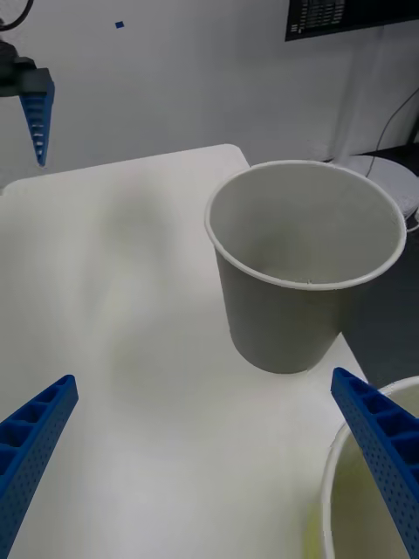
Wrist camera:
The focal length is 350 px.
Need depth of the spot at [65, 111] from the camera. I need it in meters.
Answer:
1.50 m
please estimate depth for the spot at [100, 366]
I need it in meters.
Answer:
0.52 m
What's the distance to the spot at [219, 105] from the camera position in meters?
Answer:
1.65 m
What's the camera depth reading for the spot at [192, 8] in meters?
Answer:
1.32 m
depth of the spot at [386, 100]
I need it in meters.
Answer:
1.85 m
Between the spot at [152, 144] and the spot at [340, 162], which is at greater depth?
Answer:
the spot at [340, 162]
Calculate the distance from the spot at [100, 366] to the spot at [386, 100]. I need it in meters.
Answer:
2.08 m
What is the distance between the spot at [65, 111] and the spot at [340, 162], measured point to point in meters?
Answer:
1.53 m
